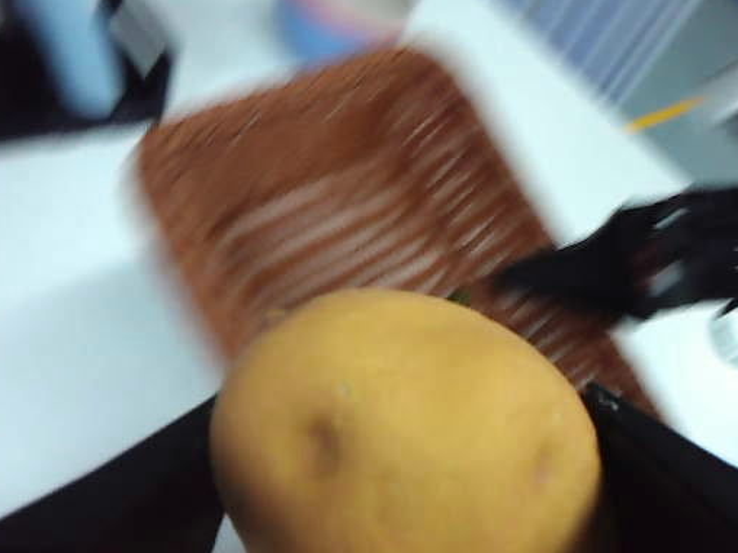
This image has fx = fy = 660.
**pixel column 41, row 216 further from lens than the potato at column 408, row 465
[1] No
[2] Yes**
2

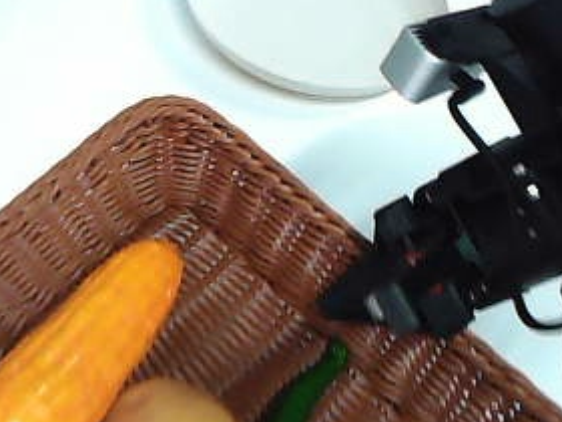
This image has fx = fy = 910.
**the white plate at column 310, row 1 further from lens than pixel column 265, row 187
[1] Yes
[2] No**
1

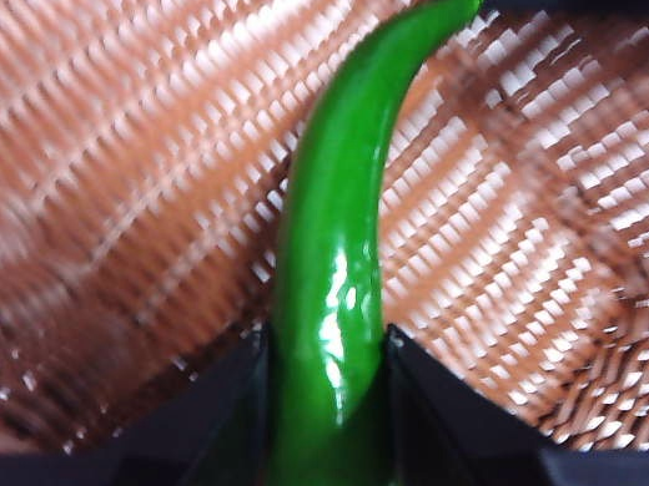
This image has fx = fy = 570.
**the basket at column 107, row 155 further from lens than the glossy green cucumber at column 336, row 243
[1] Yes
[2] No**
1

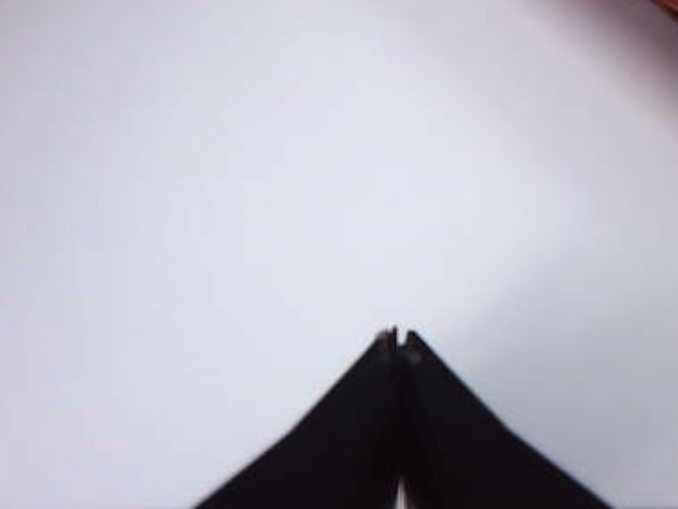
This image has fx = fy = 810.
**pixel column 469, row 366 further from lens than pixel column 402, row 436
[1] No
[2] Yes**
2

